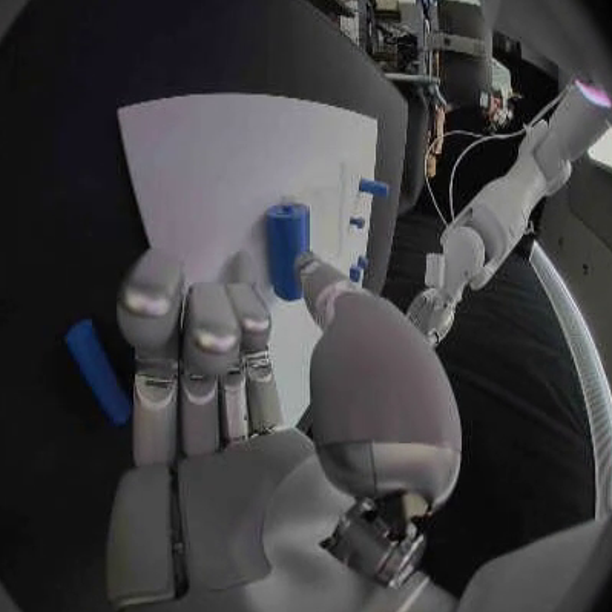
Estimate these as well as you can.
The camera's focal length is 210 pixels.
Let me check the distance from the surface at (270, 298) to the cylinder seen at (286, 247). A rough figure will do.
~0.05 metres
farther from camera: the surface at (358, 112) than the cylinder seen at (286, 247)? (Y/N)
Y
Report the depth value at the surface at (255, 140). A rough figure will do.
~0.12 metres
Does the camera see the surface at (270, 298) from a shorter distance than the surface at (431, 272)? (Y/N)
Y
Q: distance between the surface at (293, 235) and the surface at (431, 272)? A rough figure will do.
~0.33 metres
